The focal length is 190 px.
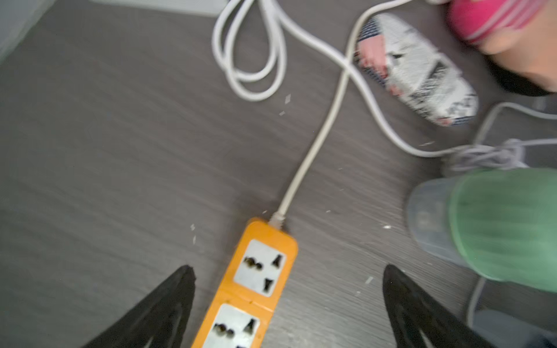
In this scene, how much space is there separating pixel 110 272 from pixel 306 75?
0.890 feet

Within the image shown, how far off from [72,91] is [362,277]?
13.45 inches

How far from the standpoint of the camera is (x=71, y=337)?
0.157m

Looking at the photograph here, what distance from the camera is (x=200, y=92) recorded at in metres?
0.210

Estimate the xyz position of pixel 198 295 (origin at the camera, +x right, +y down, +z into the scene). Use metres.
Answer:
(-0.079, 0.110, 0.179)

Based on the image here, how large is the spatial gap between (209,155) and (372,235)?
19.8cm

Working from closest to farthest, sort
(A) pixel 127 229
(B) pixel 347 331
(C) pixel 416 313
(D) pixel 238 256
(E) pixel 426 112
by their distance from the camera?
(C) pixel 416 313 < (D) pixel 238 256 < (A) pixel 127 229 < (B) pixel 347 331 < (E) pixel 426 112

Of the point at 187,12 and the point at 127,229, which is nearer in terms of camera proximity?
the point at 127,229

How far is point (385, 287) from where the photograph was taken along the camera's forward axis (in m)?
0.093

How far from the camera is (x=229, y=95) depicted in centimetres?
21.6

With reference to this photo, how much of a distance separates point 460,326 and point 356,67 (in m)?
0.236

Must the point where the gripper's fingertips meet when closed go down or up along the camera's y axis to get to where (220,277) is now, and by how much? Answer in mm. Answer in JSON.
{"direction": "down", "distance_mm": 48}

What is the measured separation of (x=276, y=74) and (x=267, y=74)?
0.010 m

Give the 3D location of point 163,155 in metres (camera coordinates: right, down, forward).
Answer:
(-0.120, -0.011, 0.193)

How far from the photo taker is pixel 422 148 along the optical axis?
9.49 inches

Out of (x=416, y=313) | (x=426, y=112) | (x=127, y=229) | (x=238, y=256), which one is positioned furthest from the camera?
(x=426, y=112)

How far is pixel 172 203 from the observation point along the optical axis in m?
0.188

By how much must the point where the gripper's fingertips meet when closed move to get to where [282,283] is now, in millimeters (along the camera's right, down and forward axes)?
(-1, 39, 64)

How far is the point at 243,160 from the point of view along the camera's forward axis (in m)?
0.208

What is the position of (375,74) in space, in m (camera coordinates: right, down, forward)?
(0.106, -0.101, 0.226)

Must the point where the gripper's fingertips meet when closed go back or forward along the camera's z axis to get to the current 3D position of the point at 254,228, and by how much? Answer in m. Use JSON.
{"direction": "forward", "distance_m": 0.066}

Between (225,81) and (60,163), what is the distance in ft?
0.549

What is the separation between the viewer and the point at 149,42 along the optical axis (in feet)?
0.682

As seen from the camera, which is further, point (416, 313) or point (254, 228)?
point (254, 228)

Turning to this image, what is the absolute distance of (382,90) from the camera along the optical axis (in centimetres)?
23.4

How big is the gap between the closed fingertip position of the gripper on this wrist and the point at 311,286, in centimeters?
12.5

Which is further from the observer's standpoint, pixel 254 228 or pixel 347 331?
pixel 347 331
